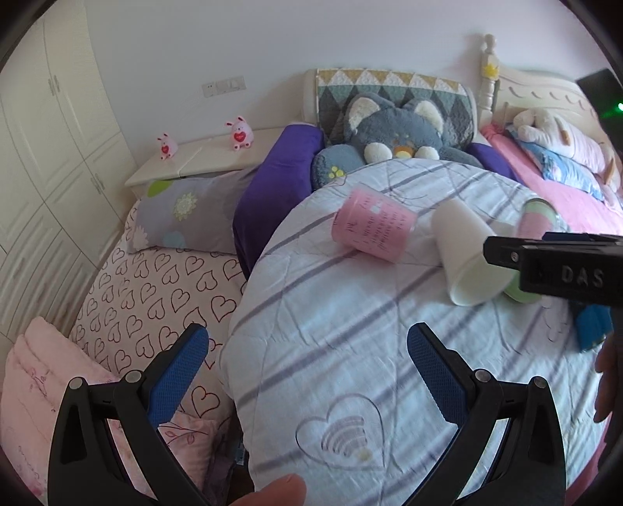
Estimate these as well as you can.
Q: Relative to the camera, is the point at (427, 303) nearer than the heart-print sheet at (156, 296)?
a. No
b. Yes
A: b
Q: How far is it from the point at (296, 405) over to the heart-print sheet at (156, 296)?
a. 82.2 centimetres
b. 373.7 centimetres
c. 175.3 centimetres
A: a
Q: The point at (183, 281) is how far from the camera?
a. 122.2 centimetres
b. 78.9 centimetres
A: b
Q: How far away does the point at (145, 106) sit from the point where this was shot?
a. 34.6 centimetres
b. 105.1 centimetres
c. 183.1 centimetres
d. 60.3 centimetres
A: b
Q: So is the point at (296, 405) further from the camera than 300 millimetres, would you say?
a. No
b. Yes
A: a
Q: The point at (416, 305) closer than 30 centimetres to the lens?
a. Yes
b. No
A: a
